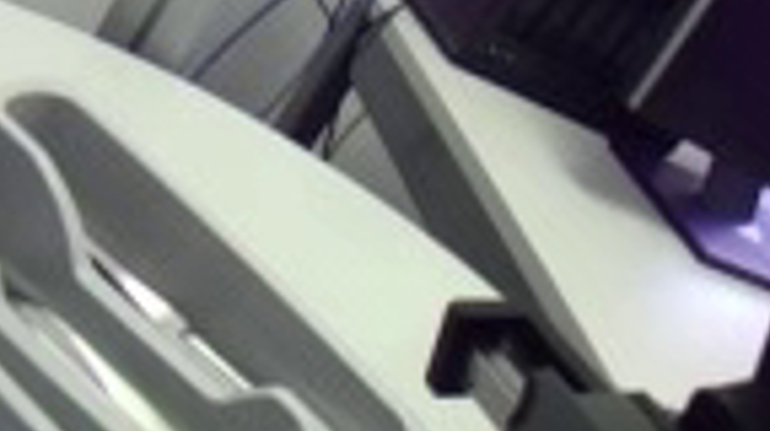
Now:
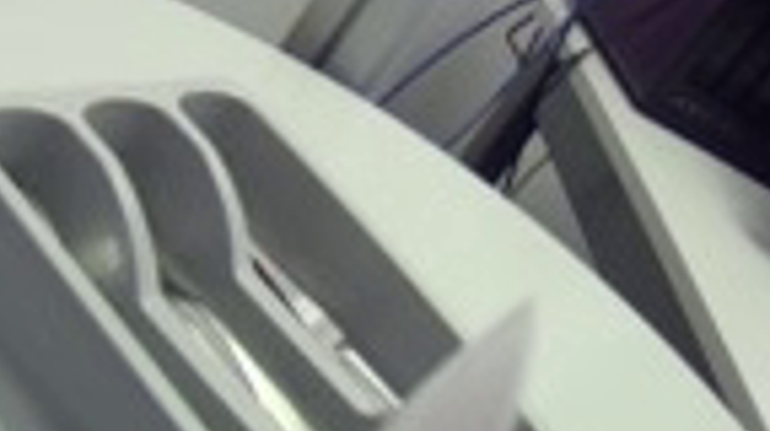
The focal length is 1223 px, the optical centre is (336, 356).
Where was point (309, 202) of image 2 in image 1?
[139, 191]
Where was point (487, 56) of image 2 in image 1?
[298, 20]
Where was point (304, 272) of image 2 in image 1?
[141, 263]
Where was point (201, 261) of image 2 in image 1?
[42, 264]
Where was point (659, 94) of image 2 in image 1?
[473, 45]
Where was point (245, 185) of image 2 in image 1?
[75, 183]
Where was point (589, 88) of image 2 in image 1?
[402, 45]
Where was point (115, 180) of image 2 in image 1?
out of view
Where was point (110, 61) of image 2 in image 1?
out of view
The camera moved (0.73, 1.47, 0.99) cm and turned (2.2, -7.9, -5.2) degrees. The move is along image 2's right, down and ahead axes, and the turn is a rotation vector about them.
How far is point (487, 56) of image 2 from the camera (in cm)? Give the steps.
Match in image 1: (298, 20)
Lens distortion: too large to triangulate
Depth ~ 146.4 cm
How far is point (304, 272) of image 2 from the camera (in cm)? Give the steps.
Match in image 1: (141, 263)
Lens distortion: small
Corrected for the turn = (141, 263) rotated by (-2.2, 7.9, 5.2) degrees = (318, 302)
Shift in y = 302 - 272 = 30 px
Pixels from centre = 302 - 356 = -54 px
Depth = (focal length * move down - pixels from centre * move ahead) / shift = (1223 * 1.47 - (-54) * 0.99) / 30 = (1797.81 - (-53.46)) / 30 = 1851.27 / 30 = 61.7 cm
